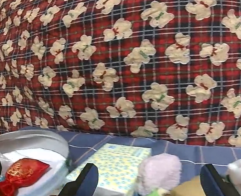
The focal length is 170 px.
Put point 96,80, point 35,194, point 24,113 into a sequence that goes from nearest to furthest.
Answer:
point 35,194, point 96,80, point 24,113

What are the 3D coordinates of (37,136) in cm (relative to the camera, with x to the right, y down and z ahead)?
(-20.1, 8.4, 35.8)

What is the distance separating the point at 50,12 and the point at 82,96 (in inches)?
12.28

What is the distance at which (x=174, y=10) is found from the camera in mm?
357

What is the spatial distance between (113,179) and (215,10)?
42.1 centimetres

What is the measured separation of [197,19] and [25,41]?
0.57 m

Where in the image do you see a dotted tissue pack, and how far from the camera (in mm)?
(116, 171), 217 mm

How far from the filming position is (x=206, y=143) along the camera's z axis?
406 mm

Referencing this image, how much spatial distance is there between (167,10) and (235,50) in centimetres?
19.2

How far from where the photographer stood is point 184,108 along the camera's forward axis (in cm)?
40.2

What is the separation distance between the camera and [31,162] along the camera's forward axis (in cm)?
27.1

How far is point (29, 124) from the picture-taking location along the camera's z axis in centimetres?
63.2

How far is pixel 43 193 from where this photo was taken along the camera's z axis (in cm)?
16.6

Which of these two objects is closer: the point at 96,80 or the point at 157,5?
the point at 157,5

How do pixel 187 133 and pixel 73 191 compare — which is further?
pixel 187 133

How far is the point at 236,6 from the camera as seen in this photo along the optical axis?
30.8cm

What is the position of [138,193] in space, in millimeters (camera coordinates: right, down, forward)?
(23, 135, 212)

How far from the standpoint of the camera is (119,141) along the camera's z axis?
0.45 meters
